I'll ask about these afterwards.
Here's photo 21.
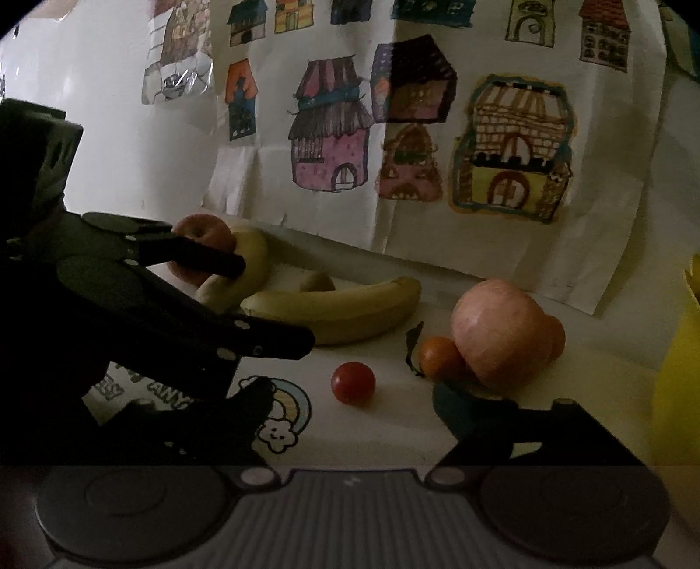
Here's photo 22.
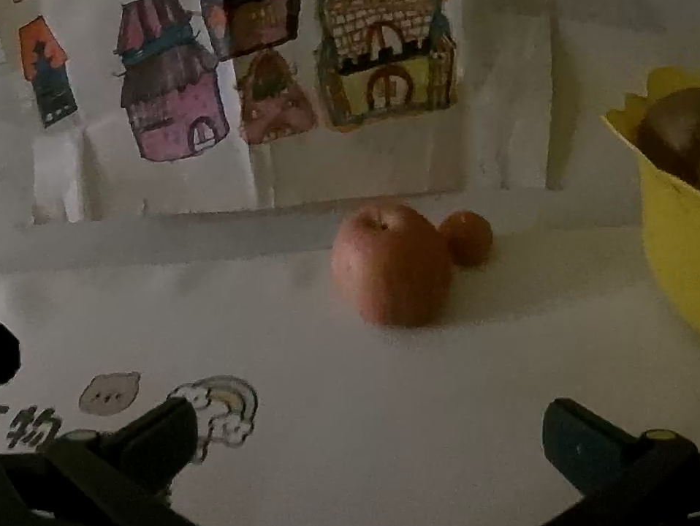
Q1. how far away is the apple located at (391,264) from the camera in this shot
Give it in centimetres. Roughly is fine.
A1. 27 centimetres.

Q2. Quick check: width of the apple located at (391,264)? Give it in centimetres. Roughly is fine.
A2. 6 centimetres.

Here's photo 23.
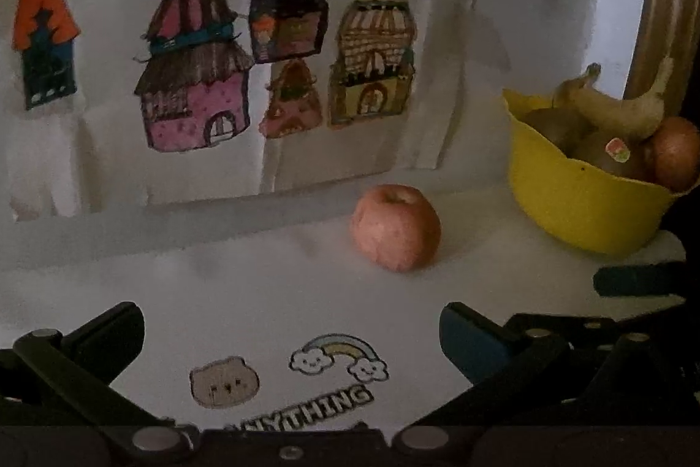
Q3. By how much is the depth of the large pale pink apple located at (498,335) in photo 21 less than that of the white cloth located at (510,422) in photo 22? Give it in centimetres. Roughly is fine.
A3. 7 centimetres.

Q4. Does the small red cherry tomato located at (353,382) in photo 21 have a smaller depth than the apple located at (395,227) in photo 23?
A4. Yes.

